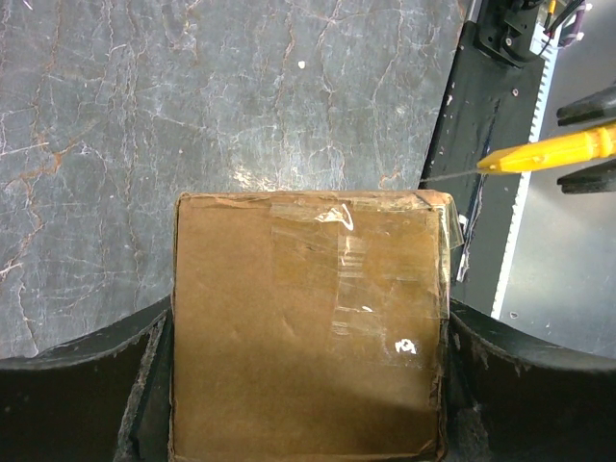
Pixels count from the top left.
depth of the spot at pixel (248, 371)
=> 9.3 centimeters
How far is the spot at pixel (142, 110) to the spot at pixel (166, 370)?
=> 26.1 centimeters
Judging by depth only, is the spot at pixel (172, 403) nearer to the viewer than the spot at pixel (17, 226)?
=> yes
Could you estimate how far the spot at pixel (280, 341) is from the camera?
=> 9.3 centimeters
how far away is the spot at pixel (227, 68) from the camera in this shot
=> 32.1 centimeters
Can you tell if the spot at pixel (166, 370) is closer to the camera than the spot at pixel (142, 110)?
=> yes
